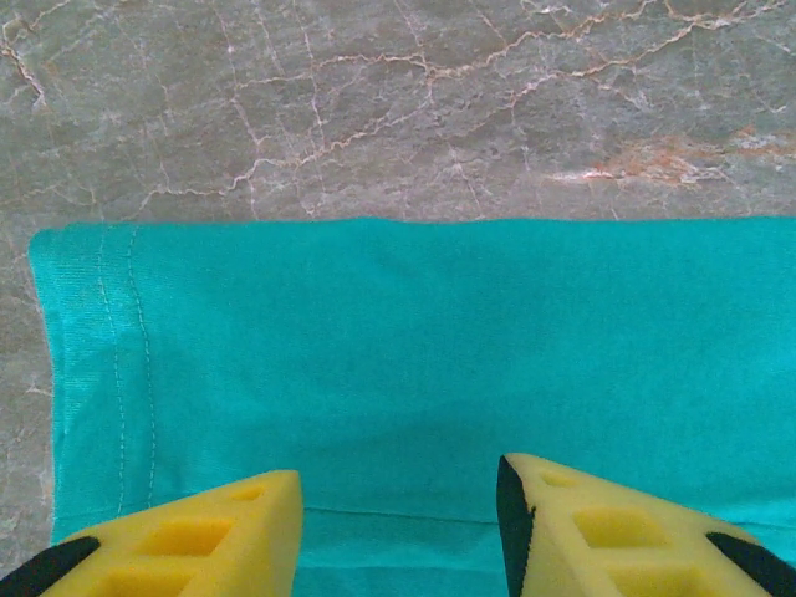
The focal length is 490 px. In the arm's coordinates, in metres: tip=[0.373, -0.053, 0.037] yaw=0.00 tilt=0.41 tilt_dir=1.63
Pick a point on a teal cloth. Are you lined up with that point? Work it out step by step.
Teal cloth: pixel (374, 357)
Spot straight below the gripper: (401, 445)
Offset right in the image ≈ -0.006 m
Offset up in the image ≈ 0.021 m
Image right, in the arm's axes = (cos(yaw), sin(yaw)) = (cos(0.00), sin(0.00)) = (1.000, 0.000)
Image up, in the arm's axes = (-sin(yaw), cos(yaw)) = (0.000, 1.000)
Move = offset right * image right + offset up * image up = -0.006 * (1.000, 0.000) + 0.021 * (0.000, 1.000) = (-0.006, 0.021) m
Target = tip + move = (0.373, -0.053) + (-0.006, 0.021) = (0.367, -0.032) m
Distance to move = sqrt((-0.006)^2 + 0.021^2) = 0.022 m
Lined up (within 0.02 m)? 0.022 >= 0.02, so no
